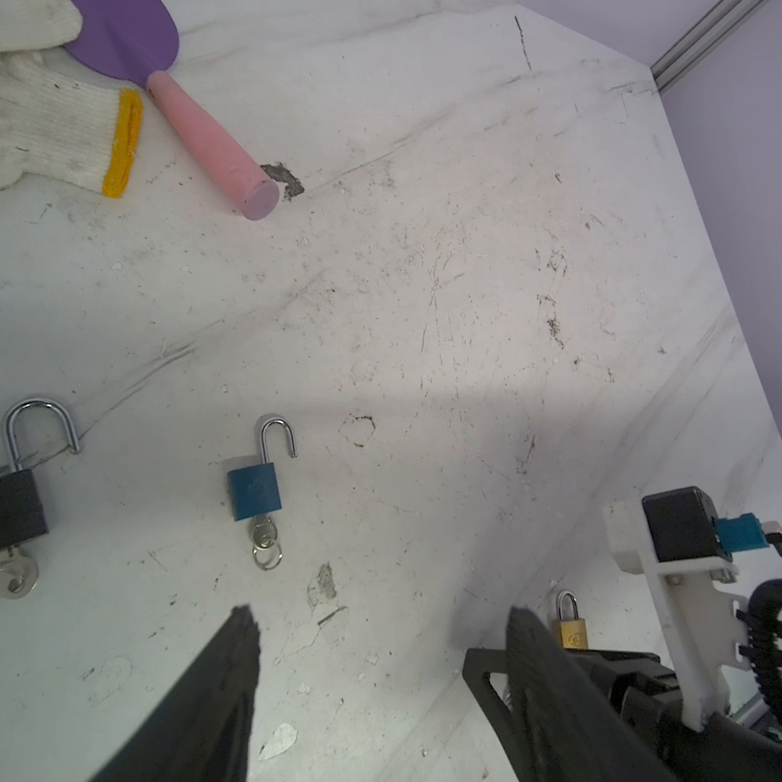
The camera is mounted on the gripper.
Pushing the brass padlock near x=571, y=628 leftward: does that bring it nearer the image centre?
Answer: yes
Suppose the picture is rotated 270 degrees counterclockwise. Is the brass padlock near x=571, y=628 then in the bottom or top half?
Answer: bottom
